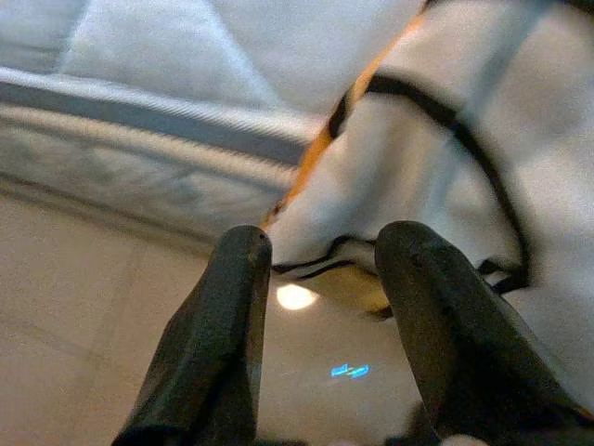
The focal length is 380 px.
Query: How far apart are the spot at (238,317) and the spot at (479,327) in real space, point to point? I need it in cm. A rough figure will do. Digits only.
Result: 4
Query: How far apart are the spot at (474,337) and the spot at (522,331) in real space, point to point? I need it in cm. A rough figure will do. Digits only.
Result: 1
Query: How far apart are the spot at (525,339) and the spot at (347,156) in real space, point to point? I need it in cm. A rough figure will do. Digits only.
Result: 7
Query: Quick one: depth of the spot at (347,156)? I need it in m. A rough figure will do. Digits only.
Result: 0.12
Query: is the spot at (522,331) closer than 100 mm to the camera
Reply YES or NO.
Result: YES
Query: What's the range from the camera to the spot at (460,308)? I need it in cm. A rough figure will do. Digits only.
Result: 6
